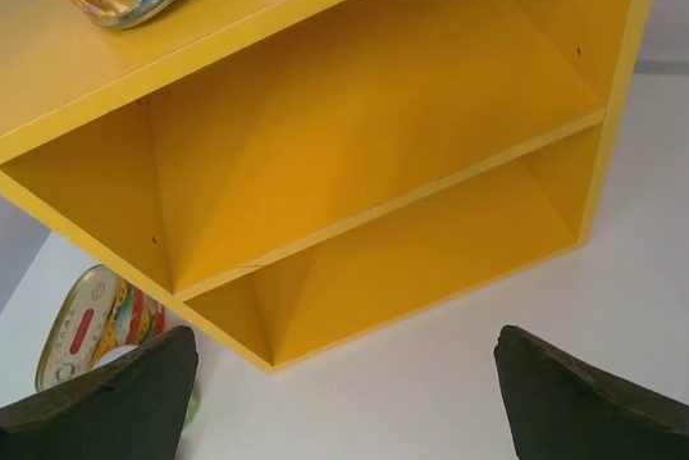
[INFO] left/right shift for the small can seen at 118,0: left: 9.6 cm
[INFO] TCP approach offset of the small can seen at 118,0: 14.5 cm
